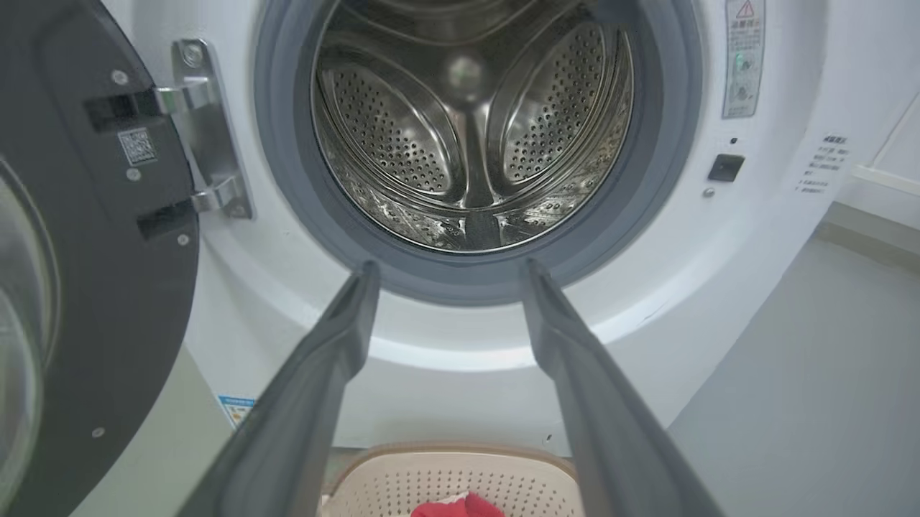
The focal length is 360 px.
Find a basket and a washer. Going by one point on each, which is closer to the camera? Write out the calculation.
Basket: pixel (404, 476), depth: about 43.3 cm
Washer: pixel (739, 113), depth: about 26.5 cm
Compare the depths: 26.5 < 43.3
Closer to the camera: washer
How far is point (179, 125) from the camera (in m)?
0.272
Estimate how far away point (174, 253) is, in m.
0.261
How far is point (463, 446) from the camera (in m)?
0.421
